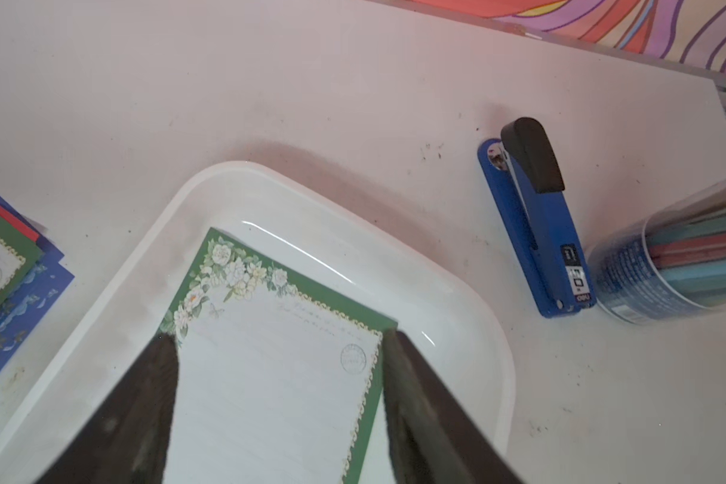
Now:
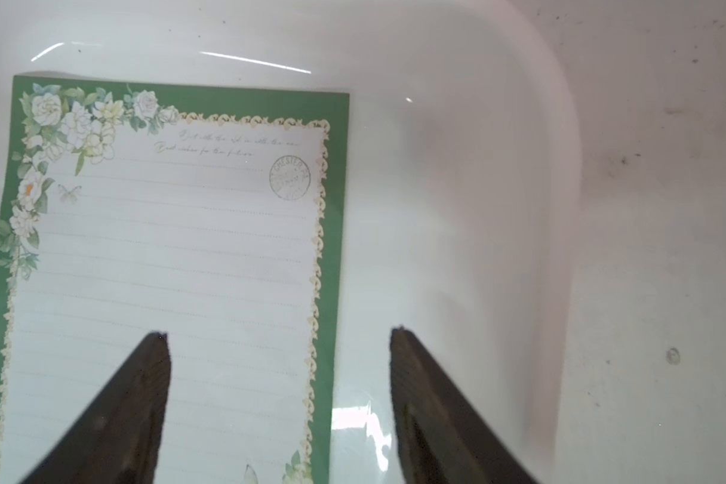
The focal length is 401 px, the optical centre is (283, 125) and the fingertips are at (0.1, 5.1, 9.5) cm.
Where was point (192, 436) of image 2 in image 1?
out of view
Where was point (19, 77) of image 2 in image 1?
[213, 229]
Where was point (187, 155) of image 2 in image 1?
[295, 319]
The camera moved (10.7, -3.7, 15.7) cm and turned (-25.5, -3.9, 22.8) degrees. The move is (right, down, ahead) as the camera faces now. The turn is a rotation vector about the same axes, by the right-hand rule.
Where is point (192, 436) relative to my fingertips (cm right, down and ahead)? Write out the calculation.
In image 1: out of view, so can't triangulate
Depth ≈ 18.8 cm
Right of the camera ≈ -4.2 cm
Down from the camera ≈ 13.6 cm
From the fingertips = (right, down, depth) − fingertips = (-4.2, 13.6, 18.8) − (0.1, 5.1, 9.5) = (-4.3, 8.5, 9.3) cm
Between the fingers? no
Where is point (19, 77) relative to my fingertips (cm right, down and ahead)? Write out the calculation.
In image 1: (213, 229)
Lens distortion: small
Corrected for the turn = (213, 229) rotated by (25.5, 3.9, -22.8) degrees = (251, 65)
Parallax in x = 251 − 19 = 232 px
Pixels from centre = 251 − 283 = -32 px
Depth = (focal length × move right − pixels from centre × move ahead) ÷ parallax = (401 × 10.7 − (-32) × 15.7) ÷ 232 = (4290.7 − (-502.4)) ÷ 232 = 4793.1 ÷ 232 = 20.7 cm
Right of the camera ≈ -13.6 cm
Down from the camera ≈ -2.3 cm
From the fingertips = (right, down, depth) − fingertips = (-13.6, -2.3, 20.7) − (0.1, 5.1, 9.5) = (-13.7, -7.4, 11.2) cm
Between the fingers? no
